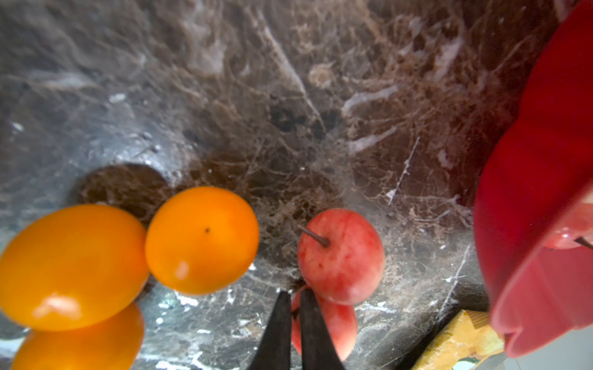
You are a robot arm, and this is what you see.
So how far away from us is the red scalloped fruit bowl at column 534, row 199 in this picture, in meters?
The camera is 0.065 meters from the red scalloped fruit bowl at column 534, row 199.
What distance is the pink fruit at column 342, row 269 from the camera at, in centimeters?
The camera is 7.3 centimeters from the pink fruit at column 342, row 269.
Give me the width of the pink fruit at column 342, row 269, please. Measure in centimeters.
3.3 centimeters or so.
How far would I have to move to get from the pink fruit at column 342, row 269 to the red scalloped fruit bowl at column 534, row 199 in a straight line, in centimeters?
It comes to 6.3 centimeters.
